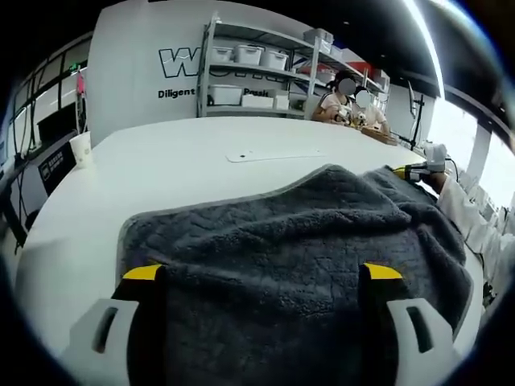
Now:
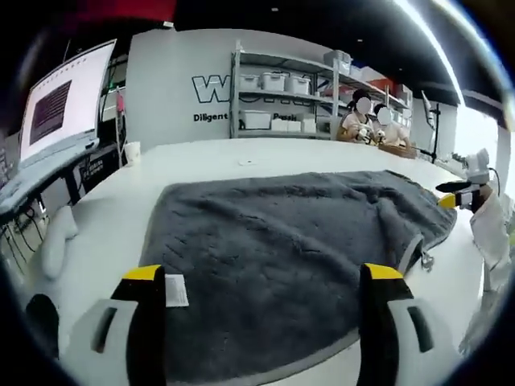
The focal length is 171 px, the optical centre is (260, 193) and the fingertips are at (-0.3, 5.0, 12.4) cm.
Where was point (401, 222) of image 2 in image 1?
[445, 255]
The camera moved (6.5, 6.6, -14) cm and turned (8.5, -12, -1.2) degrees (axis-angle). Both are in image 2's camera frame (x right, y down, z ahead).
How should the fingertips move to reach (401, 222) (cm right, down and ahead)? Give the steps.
Same point in image 1: (445, 255)
Lens distortion: too large to triangulate
Estimated depth ≈ 17.6 cm
Right of the camera ≈ 19.7 cm
Down from the camera ≈ 4.1 cm
Offset = (right, down, depth) - fingertips = (19.7, 4.1, 17.6) - (-0.3, 5.0, 12.4) = (20.0, -0.9, 5.2) cm
If I closed now, would that point be between the fingertips? no
